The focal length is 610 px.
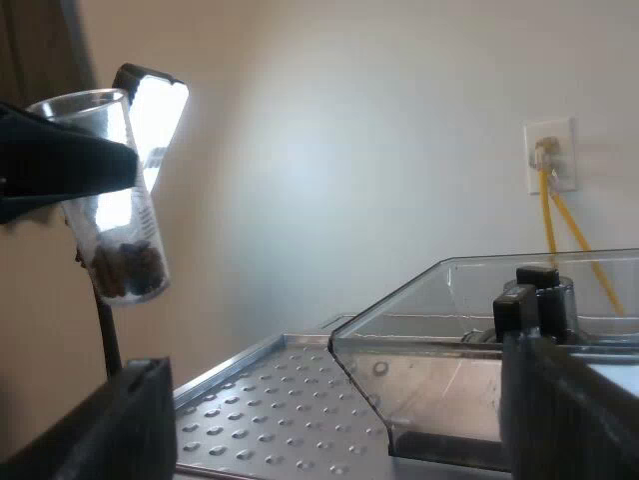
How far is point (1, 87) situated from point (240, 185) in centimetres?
78.1

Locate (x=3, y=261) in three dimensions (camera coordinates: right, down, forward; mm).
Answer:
(-918, 29, 1737)

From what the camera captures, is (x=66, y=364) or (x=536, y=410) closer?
(x=536, y=410)

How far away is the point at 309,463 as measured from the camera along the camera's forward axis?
27.6 centimetres

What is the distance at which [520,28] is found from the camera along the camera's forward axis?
101.2 cm

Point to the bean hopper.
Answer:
[469,300]

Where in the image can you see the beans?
[126, 270]

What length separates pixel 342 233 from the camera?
48.47 inches

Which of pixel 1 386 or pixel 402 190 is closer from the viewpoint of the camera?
pixel 402 190

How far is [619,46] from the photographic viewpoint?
95.4cm

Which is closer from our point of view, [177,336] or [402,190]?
[402,190]

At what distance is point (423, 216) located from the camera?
45.05 inches

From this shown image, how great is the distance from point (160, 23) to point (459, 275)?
3.959ft

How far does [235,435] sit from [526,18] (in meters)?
0.92

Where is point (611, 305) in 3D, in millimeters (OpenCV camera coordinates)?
(160, 31, 349)

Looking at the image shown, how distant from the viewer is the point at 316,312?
129.6cm

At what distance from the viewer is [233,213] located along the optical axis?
1.35m

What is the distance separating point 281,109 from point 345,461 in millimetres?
1056

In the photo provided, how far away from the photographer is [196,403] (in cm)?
36.7
